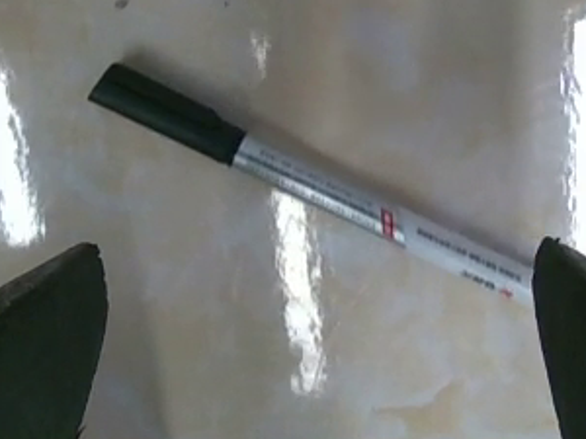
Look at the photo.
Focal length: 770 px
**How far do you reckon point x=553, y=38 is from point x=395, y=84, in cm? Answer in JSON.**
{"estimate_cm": 4.2}

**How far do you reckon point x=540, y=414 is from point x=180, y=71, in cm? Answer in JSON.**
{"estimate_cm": 14.3}

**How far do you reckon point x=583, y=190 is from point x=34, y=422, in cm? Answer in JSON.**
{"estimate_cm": 14.7}

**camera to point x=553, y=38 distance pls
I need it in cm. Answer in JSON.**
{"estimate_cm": 18.9}

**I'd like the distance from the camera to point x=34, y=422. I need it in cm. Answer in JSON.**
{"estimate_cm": 11.7}

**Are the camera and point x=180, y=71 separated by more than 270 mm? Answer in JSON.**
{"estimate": false}

